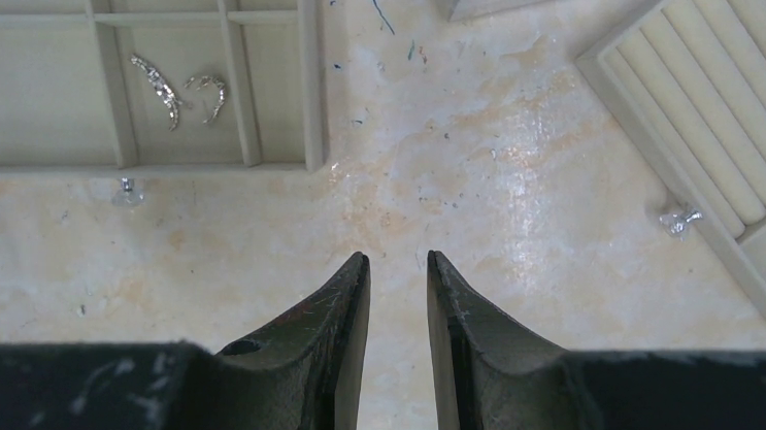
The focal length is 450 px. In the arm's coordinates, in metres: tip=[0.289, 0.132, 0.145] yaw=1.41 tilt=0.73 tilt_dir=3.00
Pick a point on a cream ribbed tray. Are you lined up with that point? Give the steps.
Cream ribbed tray: at (73, 7)
Going straight down, the gripper lands at: (405, 202)
Offset right in the image ≈ -0.192 m
Offset up in the image ≈ 0.114 m
Image right, in the arm's axes = (cos(yaw), sin(yaw)) = (cos(1.41), sin(1.41)) = (0.160, 0.987)
Image up, in the arm's axes = (-sin(yaw), cos(yaw)) = (-0.987, 0.160)
Move = offset right × image right + offset up × image up = -0.192 × (0.160, 0.987) + 0.114 × (-0.987, 0.160) = (-0.143, -0.171) m
Target = tip + move = (0.289, 0.132) + (-0.143, -0.171) = (0.146, -0.039) m
Length of the move = √((-0.143)² + (-0.171)²) = 0.223 m
Lined up (within 0.02 m)? 0.223 ≥ 0.02, so no
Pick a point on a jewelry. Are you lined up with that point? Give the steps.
Jewelry: at (210, 79)
Going straight down, the gripper lands at: (405, 202)
Offset right in the image ≈ -0.114 m
Offset up in the image ≈ 0.073 m
Image right, in the arm's axes = (cos(yaw), sin(yaw)) = (cos(1.41), sin(1.41)) = (0.160, 0.987)
Image up, in the arm's axes = (-sin(yaw), cos(yaw)) = (-0.987, 0.160)
Move = offset right × image right + offset up × image up = -0.114 × (0.160, 0.987) + 0.073 × (-0.987, 0.160) = (-0.090, -0.101) m
Target = tip + move = (0.289, 0.132) + (-0.090, -0.101) = (0.199, 0.031) m
Length of the move = √((-0.090)² + (-0.101)²) = 0.135 m
Lined up (within 0.02 m)? 0.135 ≥ 0.02, so no
